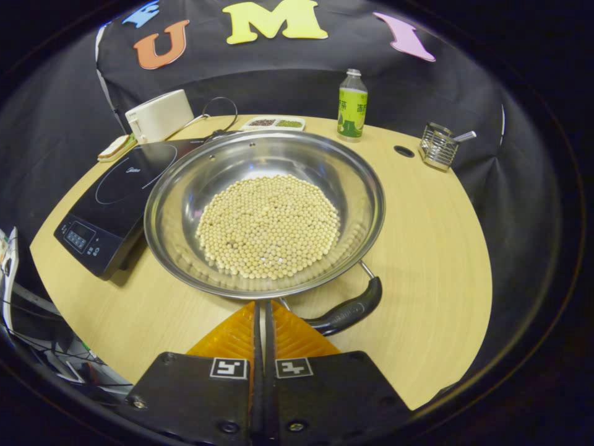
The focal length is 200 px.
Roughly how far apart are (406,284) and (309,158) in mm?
232

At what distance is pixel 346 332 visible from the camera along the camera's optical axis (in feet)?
0.56

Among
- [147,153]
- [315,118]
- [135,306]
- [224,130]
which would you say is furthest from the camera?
[315,118]

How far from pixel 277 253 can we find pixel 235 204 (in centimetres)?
9.9

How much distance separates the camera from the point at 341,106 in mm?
368

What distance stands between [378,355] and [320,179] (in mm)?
262

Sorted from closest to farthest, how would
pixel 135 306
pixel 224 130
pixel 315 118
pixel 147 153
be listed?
pixel 135 306 → pixel 147 153 → pixel 224 130 → pixel 315 118

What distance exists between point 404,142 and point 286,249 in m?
0.51

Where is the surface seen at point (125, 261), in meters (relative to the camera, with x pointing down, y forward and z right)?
(0.061, 0.193, -0.235)

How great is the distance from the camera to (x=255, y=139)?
27.3 cm

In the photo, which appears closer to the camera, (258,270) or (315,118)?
(258,270)

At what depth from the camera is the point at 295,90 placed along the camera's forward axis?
0.55 metres

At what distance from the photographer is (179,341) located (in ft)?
0.49

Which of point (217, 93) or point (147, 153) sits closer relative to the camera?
point (147, 153)

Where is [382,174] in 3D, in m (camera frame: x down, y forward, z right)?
(-0.104, 0.348, 0.167)

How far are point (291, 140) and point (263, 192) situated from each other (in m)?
0.10

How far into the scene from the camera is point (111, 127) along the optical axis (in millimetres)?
561

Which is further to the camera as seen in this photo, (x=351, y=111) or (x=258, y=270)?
(x=351, y=111)

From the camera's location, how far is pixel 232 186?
0.906 feet

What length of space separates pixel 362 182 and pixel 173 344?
0.30m

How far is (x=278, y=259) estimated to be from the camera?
0.22 m

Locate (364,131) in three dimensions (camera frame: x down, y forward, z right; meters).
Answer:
(-0.296, 0.494, 0.208)

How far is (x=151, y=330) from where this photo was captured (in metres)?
0.15
